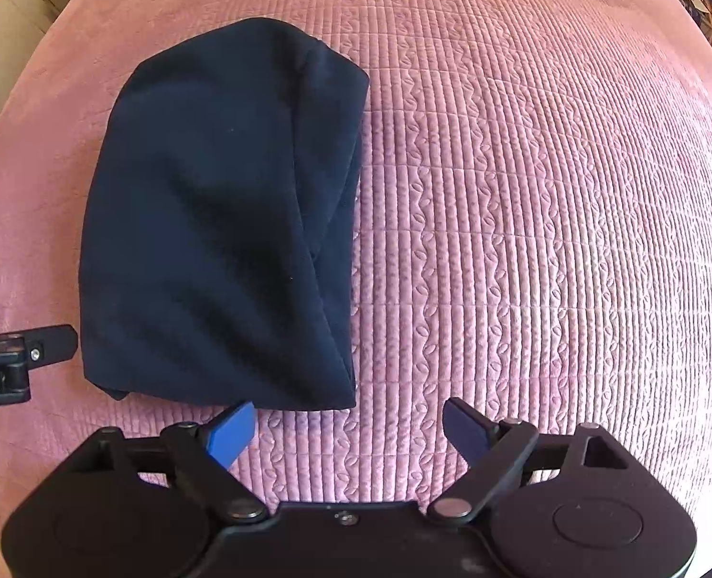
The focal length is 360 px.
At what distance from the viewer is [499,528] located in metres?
0.045

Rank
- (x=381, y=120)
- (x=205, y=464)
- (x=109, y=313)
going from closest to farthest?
(x=205, y=464)
(x=109, y=313)
(x=381, y=120)

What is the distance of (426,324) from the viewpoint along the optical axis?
0.267 meters

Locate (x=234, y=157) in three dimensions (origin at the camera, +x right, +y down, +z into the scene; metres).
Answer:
(-0.087, -0.096, 0.234)

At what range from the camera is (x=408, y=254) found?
0.900 feet

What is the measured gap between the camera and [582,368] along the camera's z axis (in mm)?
258

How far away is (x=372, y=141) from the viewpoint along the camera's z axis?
289 mm

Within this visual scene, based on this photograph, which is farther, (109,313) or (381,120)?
(381,120)

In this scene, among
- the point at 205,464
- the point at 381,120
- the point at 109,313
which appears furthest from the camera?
the point at 381,120

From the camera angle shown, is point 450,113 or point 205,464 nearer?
point 205,464

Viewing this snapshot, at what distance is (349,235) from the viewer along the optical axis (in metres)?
0.261

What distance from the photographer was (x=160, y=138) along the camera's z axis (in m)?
0.230

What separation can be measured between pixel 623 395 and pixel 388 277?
0.252 m

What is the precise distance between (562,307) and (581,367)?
0.056 metres

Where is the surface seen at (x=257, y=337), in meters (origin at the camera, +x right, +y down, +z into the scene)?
(-0.065, 0.031, 0.225)

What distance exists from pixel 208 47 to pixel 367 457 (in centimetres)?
36.4

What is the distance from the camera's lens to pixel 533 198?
279 millimetres

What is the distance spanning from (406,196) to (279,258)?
0.392 feet

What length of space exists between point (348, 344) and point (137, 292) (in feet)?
0.522

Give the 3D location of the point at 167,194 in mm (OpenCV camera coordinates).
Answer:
(-138, -72, 230)

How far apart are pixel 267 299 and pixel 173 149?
0.462 ft

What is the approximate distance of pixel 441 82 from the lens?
297 mm
